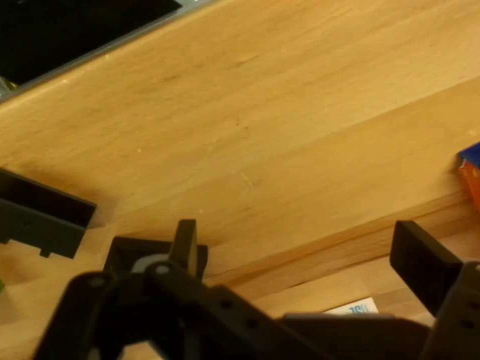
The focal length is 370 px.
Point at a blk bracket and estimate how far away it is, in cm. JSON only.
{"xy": [32, 214], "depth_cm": 26.1}
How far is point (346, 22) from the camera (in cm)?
23.7
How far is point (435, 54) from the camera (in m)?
0.252
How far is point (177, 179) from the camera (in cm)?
29.2
